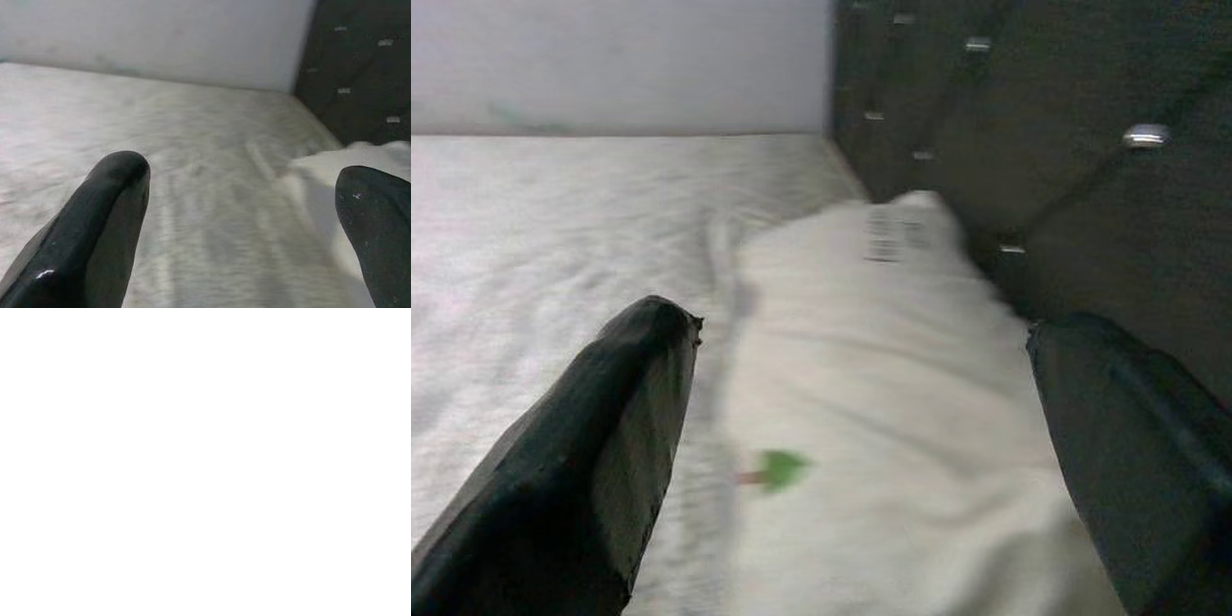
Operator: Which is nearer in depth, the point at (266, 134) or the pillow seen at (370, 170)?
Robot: pillow seen at (370, 170)
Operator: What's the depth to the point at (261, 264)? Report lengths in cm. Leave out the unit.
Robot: 58.9
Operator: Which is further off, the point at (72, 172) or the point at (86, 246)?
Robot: point at (72, 172)
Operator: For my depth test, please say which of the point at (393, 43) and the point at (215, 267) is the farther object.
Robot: point at (393, 43)
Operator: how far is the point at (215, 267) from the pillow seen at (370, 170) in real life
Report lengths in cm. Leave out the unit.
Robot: 51.4
